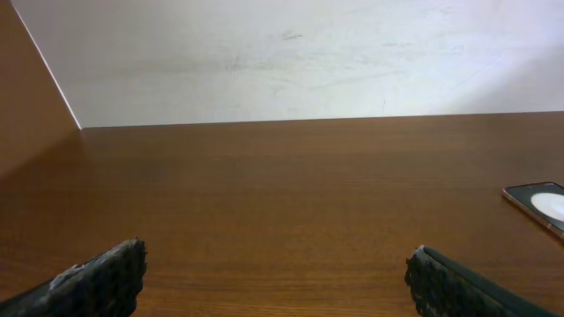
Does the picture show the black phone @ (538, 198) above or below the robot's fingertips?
above
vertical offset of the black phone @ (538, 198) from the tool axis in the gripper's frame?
down: 12.1 centimetres
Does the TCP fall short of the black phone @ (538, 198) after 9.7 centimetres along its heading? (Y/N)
Y
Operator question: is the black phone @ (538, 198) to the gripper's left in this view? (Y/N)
N
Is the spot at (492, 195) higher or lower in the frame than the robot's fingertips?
higher
